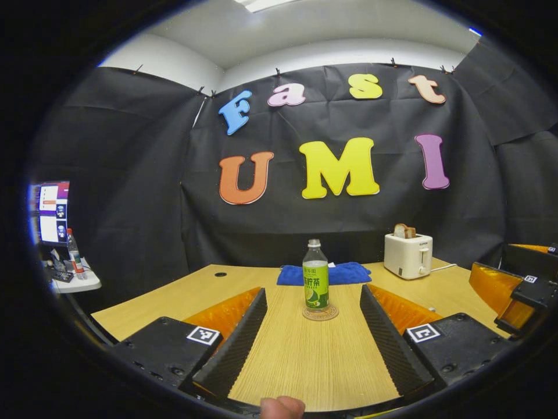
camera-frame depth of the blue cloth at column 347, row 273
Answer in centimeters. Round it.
60 centimeters
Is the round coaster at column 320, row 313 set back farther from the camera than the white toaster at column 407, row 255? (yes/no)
No
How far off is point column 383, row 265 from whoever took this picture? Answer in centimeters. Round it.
65 centimeters
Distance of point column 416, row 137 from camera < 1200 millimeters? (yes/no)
Yes
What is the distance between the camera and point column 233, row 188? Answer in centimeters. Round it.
90 centimeters
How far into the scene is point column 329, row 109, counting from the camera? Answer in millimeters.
795 millimeters
